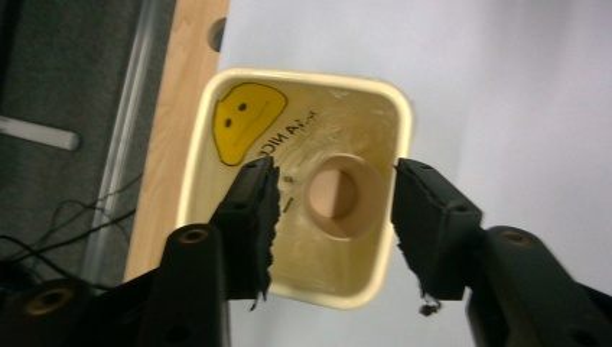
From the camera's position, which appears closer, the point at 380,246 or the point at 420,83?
the point at 380,246

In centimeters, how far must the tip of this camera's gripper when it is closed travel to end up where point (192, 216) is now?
16.5

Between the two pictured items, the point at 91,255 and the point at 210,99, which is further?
the point at 91,255

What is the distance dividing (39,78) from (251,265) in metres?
1.822

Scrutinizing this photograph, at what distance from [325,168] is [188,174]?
0.152 m

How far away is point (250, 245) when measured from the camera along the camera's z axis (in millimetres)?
79

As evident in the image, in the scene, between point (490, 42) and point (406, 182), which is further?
point (490, 42)

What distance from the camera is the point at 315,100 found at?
0.268 m

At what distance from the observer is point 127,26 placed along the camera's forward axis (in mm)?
1300

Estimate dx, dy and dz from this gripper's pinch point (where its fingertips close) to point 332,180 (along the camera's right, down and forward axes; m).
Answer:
(0.019, -0.001, 0.230)

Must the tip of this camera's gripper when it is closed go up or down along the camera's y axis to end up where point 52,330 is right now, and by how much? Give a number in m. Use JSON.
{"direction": "down", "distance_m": 0.018}

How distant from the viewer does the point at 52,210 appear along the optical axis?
4.333 feet

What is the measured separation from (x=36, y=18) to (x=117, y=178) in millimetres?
876

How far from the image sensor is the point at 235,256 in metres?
0.080

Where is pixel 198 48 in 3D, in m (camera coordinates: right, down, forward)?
(-0.152, -0.177, 0.441)

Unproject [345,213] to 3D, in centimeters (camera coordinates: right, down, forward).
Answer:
(4.2, 4.2, 33.7)

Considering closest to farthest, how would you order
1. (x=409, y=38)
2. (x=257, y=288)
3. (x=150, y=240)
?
(x=257, y=288), (x=409, y=38), (x=150, y=240)

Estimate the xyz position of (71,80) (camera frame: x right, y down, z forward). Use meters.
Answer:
(-1.021, -0.407, 1.351)

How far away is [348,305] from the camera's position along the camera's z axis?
0.677 ft

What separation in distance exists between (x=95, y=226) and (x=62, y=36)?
2.812 ft

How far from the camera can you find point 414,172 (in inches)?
3.68

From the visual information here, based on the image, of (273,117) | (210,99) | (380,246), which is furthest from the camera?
(273,117)

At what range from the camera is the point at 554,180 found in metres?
0.310

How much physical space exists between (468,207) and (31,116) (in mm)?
1843

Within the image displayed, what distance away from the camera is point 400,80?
0.353 metres

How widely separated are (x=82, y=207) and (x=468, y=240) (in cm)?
155.3

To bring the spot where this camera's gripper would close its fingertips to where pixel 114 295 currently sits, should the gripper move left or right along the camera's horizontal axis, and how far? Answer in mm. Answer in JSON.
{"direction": "left", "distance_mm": 48}
